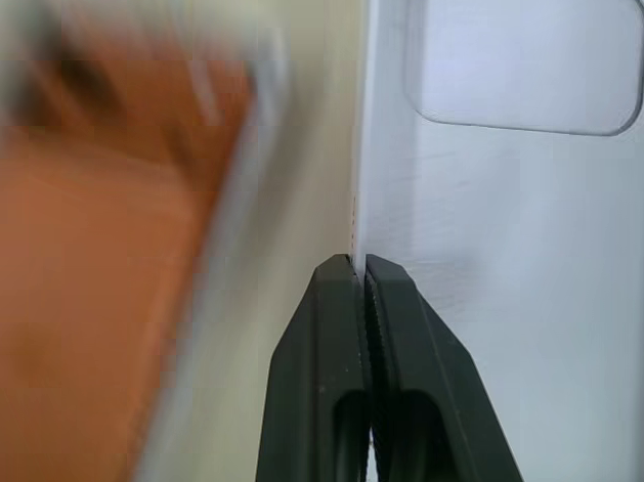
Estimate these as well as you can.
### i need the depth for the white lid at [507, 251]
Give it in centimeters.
That's 11cm.

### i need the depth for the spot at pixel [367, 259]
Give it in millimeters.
Approximately 88mm.

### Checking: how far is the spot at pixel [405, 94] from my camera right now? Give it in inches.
The depth is 4in.

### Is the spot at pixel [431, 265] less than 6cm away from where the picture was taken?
No.

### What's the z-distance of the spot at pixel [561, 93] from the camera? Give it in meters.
Its depth is about 0.12m.

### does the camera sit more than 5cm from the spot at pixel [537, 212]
Yes.

